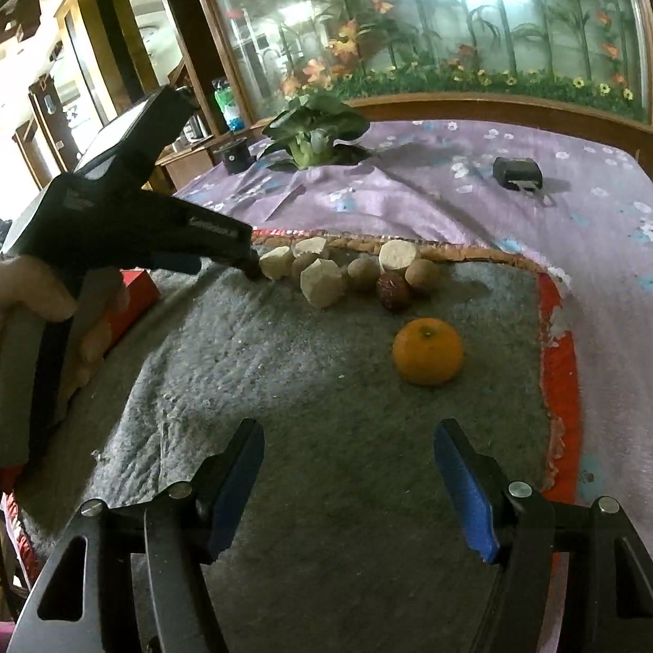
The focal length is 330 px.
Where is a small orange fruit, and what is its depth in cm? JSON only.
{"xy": [427, 352], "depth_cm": 14.2}
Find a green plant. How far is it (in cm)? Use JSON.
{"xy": [316, 119], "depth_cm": 35.7}
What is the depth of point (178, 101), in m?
0.122
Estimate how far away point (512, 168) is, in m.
0.270
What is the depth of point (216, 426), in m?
0.170
